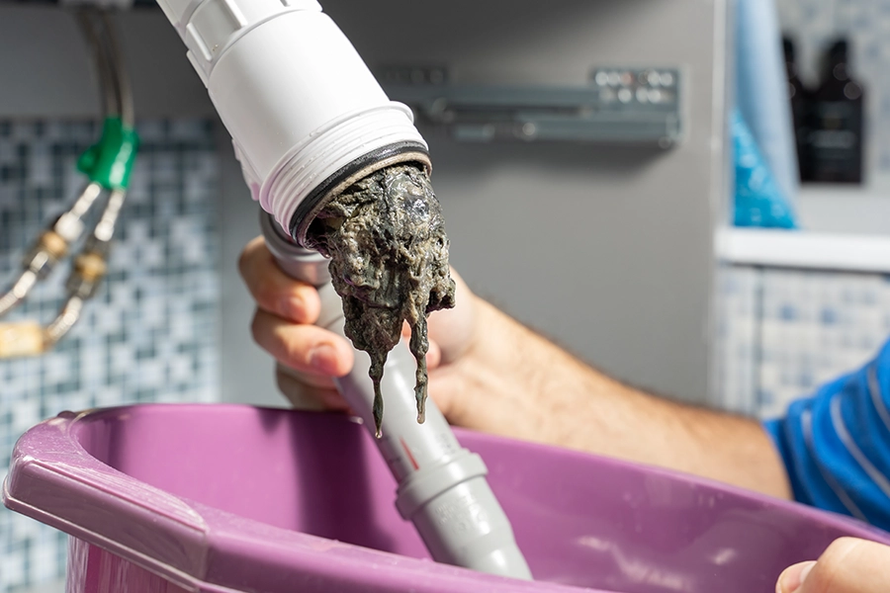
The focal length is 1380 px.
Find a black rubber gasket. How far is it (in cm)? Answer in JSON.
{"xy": [347, 174], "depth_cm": 58.6}
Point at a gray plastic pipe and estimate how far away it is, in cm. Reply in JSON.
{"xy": [411, 444], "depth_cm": 71.6}
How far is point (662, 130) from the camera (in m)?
1.049
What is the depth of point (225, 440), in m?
0.742
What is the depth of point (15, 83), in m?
0.983
